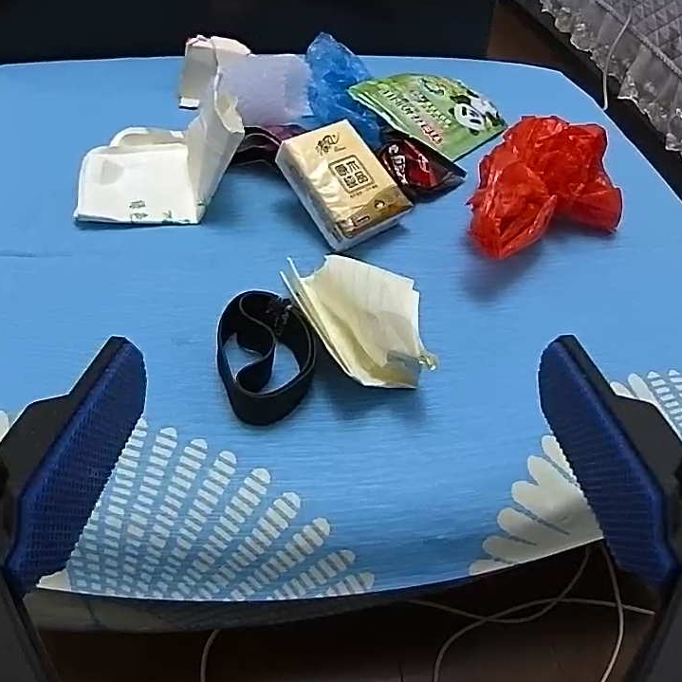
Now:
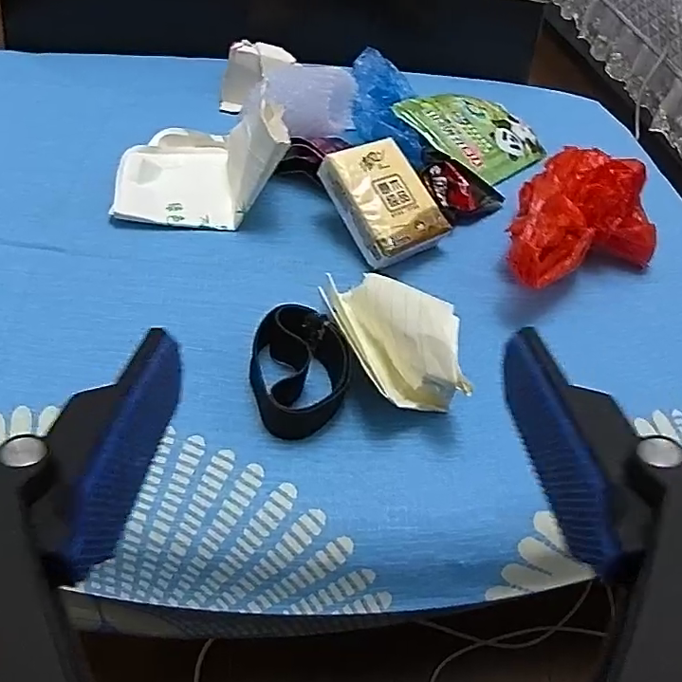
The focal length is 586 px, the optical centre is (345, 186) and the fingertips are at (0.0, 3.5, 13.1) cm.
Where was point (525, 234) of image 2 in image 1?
[485, 206]
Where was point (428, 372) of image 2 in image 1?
[391, 348]
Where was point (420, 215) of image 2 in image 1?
[379, 194]
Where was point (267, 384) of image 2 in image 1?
[233, 371]
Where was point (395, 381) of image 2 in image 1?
[360, 360]
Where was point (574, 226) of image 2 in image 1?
[535, 194]
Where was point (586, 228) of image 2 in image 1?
[548, 195]
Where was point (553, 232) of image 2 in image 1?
[513, 202]
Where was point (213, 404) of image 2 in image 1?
[184, 395]
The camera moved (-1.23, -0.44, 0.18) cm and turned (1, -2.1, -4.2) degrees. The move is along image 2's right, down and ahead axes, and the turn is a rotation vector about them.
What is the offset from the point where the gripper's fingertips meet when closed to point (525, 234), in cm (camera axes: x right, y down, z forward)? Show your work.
Same point in image 1: (485, 206)
Lens distortion: too large to triangulate
Estimated depth ≈ 31.0 cm
Right of the camera ≈ 9.9 cm
Down from the camera ≈ 2.7 cm
From the fingertips = (right, down, depth) - fingertips = (9.9, 2.7, 31.0) - (0.0, 3.5, 13.1) = (9.9, -0.8, 17.9) cm
Between the fingers? no
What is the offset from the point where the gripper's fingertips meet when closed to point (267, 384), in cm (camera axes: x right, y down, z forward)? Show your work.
Same point in image 1: (233, 371)
Lens distortion: too large to triangulate
Estimated depth ≈ 26.4 cm
Right of the camera ≈ -3.7 cm
Down from the camera ≈ 9.4 cm
From the fingertips = (right, down, depth) - fingertips = (-3.7, 9.4, 26.4) - (0.0, 3.5, 13.1) = (-3.7, 5.9, 13.3) cm
Between the fingers? no
